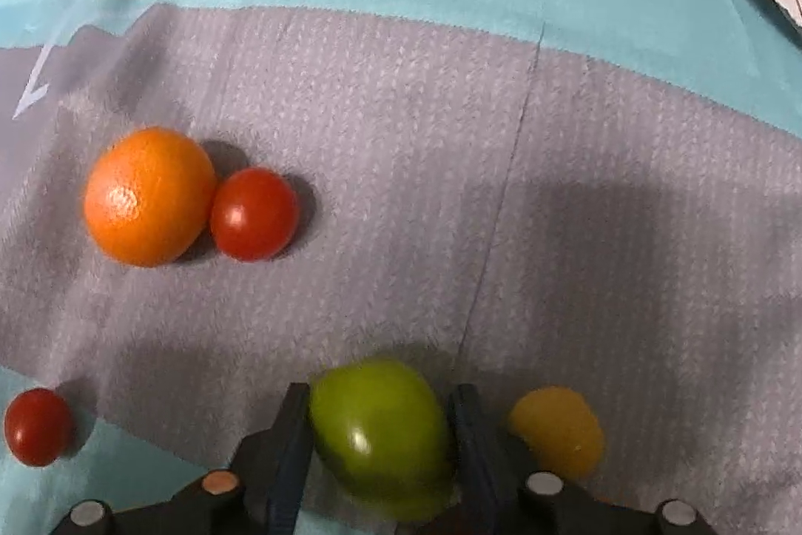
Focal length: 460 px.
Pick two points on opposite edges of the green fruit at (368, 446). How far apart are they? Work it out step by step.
Real size ≈ 3.0 cm
Opposite edges: (321, 458), (447, 426)
Size in pixels = sqrt((447 - 321)^2 + (458 - 426)^2) = 130 px
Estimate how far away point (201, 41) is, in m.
0.153
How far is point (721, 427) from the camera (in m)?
0.100
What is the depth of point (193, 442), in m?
0.125
